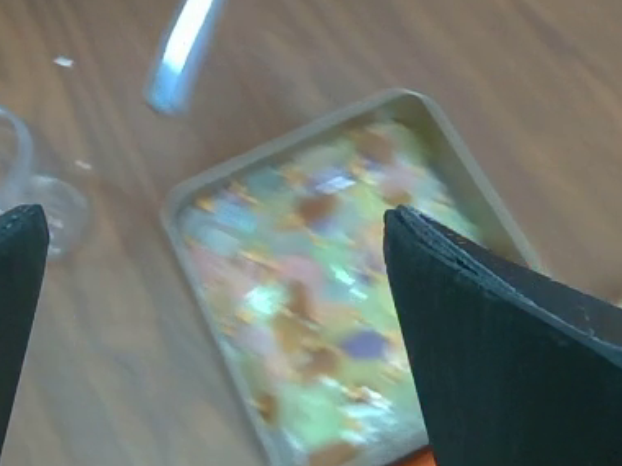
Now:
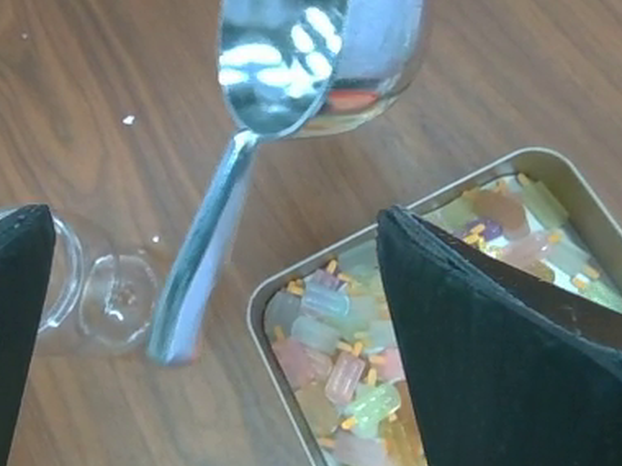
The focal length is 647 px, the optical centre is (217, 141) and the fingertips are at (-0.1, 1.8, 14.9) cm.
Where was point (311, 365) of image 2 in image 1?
[216, 269]
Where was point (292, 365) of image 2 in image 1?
[199, 269]
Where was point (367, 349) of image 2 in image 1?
[267, 257]
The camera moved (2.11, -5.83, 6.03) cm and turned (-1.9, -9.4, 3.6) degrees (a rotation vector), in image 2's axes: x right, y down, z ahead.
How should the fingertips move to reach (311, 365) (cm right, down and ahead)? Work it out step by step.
In image 1: (216, 269)
Lens distortion: small
Without the rotation = (216, 269) rotated by (1.9, 9.4, -3.6) degrees = (330, 245)
Shift in y = 245 - 365 = -120 px
Pixels from centre = 245 - 141 = 104 px
Depth = (focal length × move down - pixels from centre × move ahead) / shift = (647 × (-5.83) - 104 × 6.03) / (-120) = (-3772.01 - 627.12) / (-120) = -4399.13 / (-120) = 36.7 cm
Right of the camera = (x - centre x) × depth / focal length = (311 - 217) × 36.7 / 647 = 5.3 cm
Down from the camera = (y - centre y) × depth / focal length = (365 - 141) × 36.7 / 647 = 12.7 cm
From the fingertips = (right, down, depth) - fingertips = (5.3, 12.7, 36.7) - (-0.1, 1.8, 14.9) = (5.4, 10.9, 21.8) cm
Between the fingers? no
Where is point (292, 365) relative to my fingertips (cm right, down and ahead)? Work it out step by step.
In image 1: (199, 269)
Lens distortion: small
Without the rotation = (199, 269) rotated by (1.9, 9.4, -3.6) degrees = (313, 245)
Shift in y = 245 - 365 = -120 px
Pixels from centre = 245 - 141 = 104 px
Depth = (focal length × move down - pixels from centre × move ahead) / shift = (647 × (-5.83) - 104 × 6.03) / (-120) = (-3772.01 - 627.12) / (-120) = -4399.13 / (-120) = 36.7 cm
Right of the camera = (x - centre x) × depth / focal length = (292 - 217) × 36.7 / 647 = 4.3 cm
Down from the camera = (y - centre y) × depth / focal length = (365 - 141) × 36.7 / 647 = 12.7 cm
From the fingertips = (right, down, depth) - fingertips = (4.3, 12.7, 36.7) - (-0.1, 1.8, 14.9) = (4.4, 10.9, 21.8) cm
Between the fingers? no
